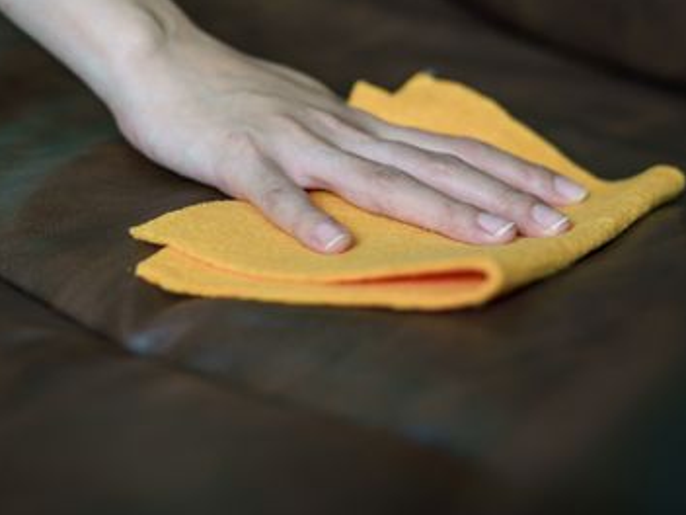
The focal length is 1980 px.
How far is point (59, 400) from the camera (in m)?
0.628
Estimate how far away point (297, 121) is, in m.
0.790
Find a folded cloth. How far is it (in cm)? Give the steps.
Pixel: (384, 240)
Edges: (139, 268), (685, 178)
Apparent size = √((685 − 139)² + (268 − 178)²) = 553 px
Actual size ≈ 20.0 cm
Distance = focal length × actual size ÷ apparent size = 1980 × 20.0 ÷ 553 = 71.6 cm
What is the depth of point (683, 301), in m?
0.673
